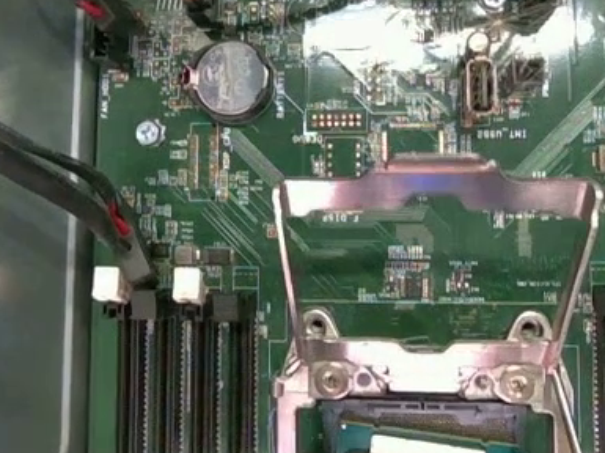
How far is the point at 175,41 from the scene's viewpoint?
174mm

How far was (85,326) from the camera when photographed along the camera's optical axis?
175 millimetres

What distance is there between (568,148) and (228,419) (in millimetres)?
113

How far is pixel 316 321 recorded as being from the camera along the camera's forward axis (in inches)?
6.64

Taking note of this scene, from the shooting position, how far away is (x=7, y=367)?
5.77 inches

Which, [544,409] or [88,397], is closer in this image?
[544,409]

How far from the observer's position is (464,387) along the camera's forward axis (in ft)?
0.513

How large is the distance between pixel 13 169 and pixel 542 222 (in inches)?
4.84

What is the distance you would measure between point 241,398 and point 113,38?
0.332 ft

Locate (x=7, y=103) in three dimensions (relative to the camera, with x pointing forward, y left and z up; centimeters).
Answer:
(14.3, 6.7, 2.8)

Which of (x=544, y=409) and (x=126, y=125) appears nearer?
(x=544, y=409)

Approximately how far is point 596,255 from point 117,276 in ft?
0.395

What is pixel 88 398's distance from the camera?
0.176 meters

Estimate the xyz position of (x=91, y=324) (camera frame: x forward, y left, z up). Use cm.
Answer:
(17.5, 5.7, -2.6)

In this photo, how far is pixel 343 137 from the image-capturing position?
0.547ft

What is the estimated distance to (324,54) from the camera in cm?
16.8
